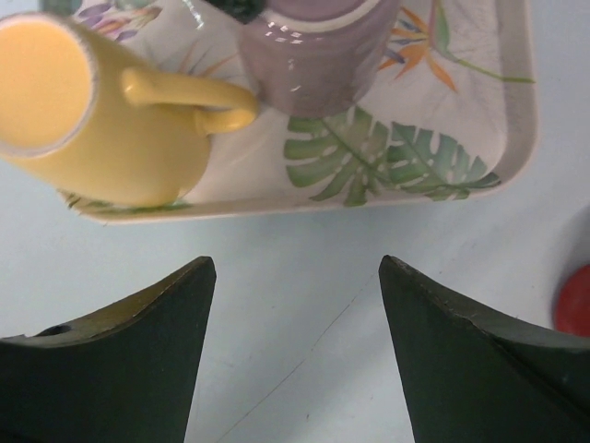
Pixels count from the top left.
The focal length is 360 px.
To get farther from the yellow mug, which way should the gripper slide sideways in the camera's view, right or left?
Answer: Right.
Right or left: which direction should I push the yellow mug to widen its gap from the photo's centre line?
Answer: Left.
